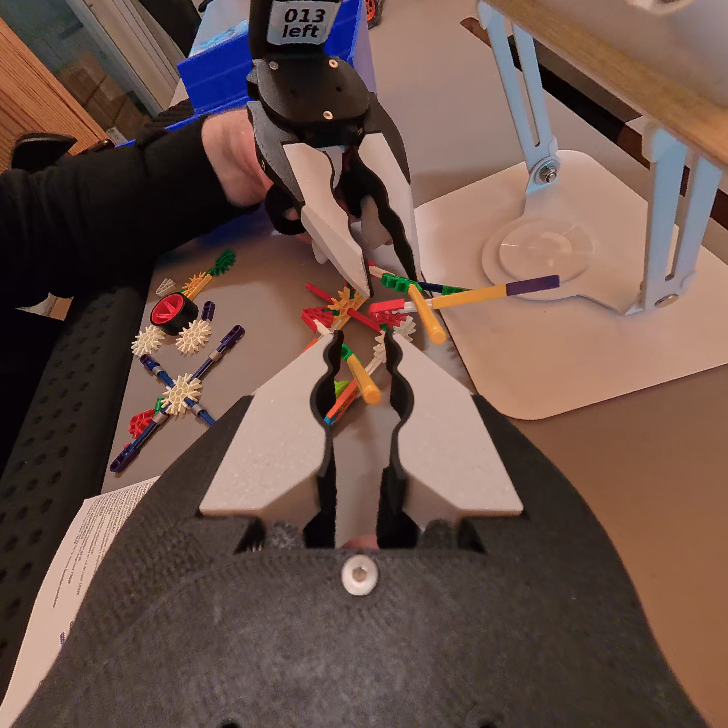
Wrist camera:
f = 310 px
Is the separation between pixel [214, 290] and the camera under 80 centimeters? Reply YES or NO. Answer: YES
